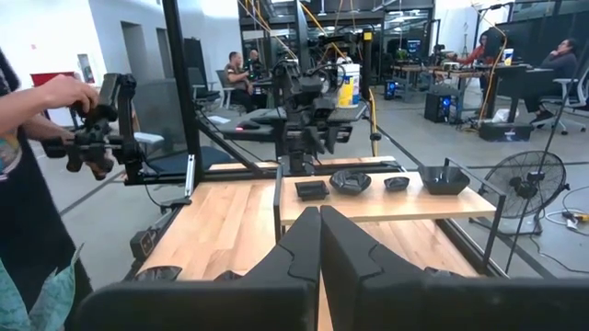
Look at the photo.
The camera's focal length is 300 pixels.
Q: the depth at point (451, 42), in centimeters? Round it. Tell me briefly.
A: About 496 cm from the camera.
Q: Depth order question: does point (158, 17) come after point (88, 205) going away from the camera?
A: Yes.
Q: Point (493, 85): more than 800 cm from the lens or not?
A: No.
Q: quick q: point (249, 227) farther from cam than point (365, 169)?
A: No.
Q: what depth is point (408, 120) at
Answer in centimeters. Round it. Tell me briefly.
A: Roughly 505 cm.
